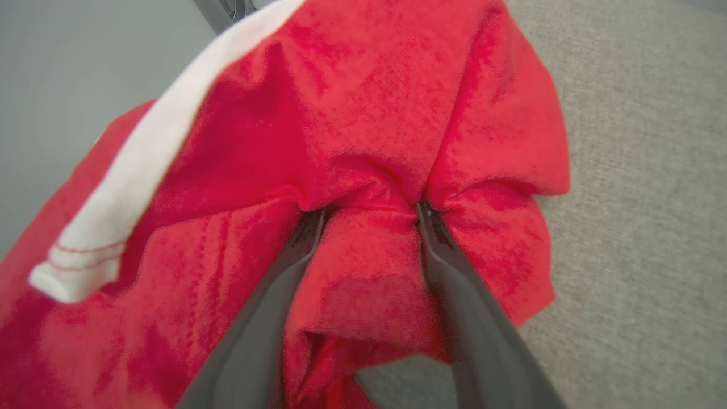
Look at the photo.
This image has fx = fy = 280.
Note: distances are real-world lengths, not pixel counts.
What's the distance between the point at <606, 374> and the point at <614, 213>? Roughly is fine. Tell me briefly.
5 cm or so.
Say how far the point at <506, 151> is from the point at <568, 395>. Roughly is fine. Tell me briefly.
Approximately 8 cm.
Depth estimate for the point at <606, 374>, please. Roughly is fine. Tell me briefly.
Roughly 8 cm from the viewpoint.
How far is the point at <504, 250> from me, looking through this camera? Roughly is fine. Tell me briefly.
The depth is 9 cm.
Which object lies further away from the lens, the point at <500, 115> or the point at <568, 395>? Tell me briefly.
The point at <500, 115> is deeper.
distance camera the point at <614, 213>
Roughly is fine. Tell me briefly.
Looks like 9 cm.
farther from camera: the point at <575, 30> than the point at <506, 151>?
yes
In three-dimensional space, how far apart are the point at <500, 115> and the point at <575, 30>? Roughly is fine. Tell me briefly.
Around 9 cm.
